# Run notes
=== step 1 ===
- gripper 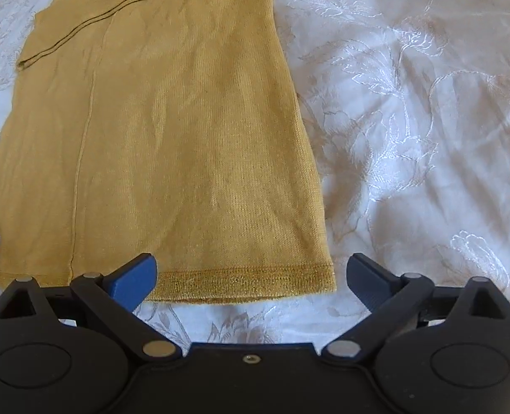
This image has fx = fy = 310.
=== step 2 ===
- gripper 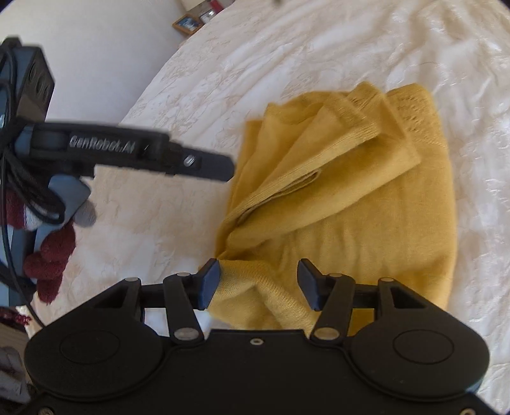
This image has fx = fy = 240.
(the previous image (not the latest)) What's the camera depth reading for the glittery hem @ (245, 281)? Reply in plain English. I'd say 0.17 m.
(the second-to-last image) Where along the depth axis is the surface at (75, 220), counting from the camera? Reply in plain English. About 0.22 m.
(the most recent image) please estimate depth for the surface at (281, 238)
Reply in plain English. It's 0.19 m away.
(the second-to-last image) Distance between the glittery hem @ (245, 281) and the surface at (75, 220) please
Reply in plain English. Close to 0.15 m.
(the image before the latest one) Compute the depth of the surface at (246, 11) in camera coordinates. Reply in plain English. It's roughly 0.23 m from the lens.
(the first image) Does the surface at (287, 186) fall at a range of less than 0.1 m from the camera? no
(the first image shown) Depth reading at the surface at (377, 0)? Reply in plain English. Its depth is about 0.20 m.
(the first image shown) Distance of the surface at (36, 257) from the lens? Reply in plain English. It's about 0.23 m away.
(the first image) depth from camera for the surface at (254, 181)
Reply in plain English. It's 0.19 m away.
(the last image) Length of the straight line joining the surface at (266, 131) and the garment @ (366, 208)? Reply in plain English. About 0.13 m.
